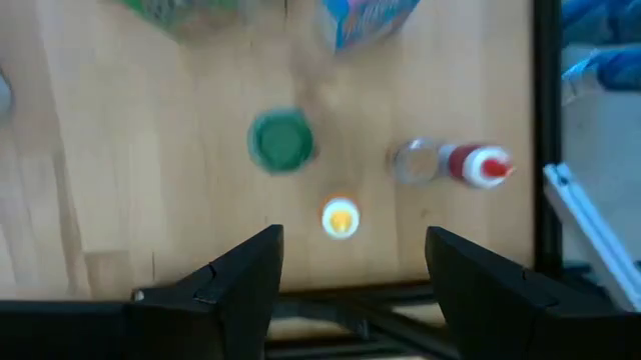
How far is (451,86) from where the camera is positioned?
31.7 cm

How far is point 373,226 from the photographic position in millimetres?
333

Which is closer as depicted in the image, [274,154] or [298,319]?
[274,154]

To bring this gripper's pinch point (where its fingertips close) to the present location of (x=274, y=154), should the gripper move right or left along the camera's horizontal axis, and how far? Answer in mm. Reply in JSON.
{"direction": "left", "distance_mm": 43}

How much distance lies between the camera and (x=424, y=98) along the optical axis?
31.8 cm

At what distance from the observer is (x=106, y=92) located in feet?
1.04

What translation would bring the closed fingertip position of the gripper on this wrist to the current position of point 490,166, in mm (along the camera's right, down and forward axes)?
(107, -31, 117)

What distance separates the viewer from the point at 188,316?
0.159 feet

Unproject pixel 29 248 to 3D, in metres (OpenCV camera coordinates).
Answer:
(-0.309, 0.069, 0.337)

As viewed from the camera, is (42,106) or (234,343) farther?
(42,106)

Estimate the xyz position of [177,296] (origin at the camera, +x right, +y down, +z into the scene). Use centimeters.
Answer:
(-2.7, 2.1, 6.0)

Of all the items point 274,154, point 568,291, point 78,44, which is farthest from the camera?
point 78,44

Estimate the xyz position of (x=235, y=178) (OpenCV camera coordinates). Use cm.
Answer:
(-8.9, -0.5, 32.8)

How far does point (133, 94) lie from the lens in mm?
319

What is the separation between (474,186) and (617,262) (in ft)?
0.46

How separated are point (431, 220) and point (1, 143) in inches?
17.43

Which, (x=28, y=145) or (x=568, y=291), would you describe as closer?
(x=568, y=291)

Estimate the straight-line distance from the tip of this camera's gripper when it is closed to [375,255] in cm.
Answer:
23.8

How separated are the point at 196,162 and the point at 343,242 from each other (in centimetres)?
16.9

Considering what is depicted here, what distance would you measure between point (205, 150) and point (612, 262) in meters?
0.37

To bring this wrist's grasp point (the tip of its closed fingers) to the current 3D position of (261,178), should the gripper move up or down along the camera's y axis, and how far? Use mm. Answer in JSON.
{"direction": "up", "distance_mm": 24}

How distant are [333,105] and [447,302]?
25.5cm

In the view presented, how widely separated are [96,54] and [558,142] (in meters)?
0.46

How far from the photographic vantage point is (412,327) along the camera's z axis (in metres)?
0.25

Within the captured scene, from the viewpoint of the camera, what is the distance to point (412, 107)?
0.32m

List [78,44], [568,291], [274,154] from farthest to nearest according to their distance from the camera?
[78,44] → [274,154] → [568,291]

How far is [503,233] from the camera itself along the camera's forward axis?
13.13 inches
